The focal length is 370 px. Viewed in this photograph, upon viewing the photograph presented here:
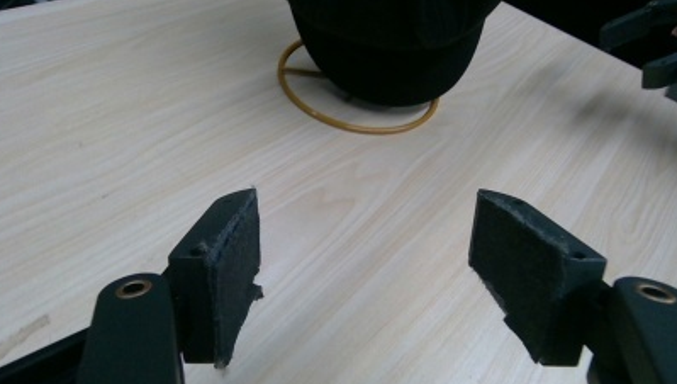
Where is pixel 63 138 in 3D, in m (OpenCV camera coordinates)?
(-0.198, -0.039, 0.262)

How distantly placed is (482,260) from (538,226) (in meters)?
0.021

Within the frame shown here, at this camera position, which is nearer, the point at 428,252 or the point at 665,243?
the point at 428,252

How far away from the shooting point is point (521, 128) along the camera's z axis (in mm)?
361

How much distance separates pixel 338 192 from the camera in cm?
27.3

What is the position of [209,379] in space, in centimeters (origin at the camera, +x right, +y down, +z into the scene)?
(-6.5, 9.5, 18.4)

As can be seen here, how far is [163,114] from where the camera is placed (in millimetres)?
293

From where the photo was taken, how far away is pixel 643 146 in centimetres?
37.6

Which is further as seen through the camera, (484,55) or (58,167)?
(484,55)

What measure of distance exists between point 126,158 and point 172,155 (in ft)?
0.101

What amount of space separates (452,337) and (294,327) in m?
0.094

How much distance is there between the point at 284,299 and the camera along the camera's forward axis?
216mm

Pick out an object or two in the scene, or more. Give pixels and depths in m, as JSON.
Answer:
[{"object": "cap", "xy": [391, 46], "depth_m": 0.252}]

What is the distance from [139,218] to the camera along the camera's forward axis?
0.763ft

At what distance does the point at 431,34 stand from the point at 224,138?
0.169 metres

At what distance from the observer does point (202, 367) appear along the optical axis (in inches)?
7.35

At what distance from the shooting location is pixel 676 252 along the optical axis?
29.2 cm

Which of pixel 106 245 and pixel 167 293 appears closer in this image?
pixel 167 293
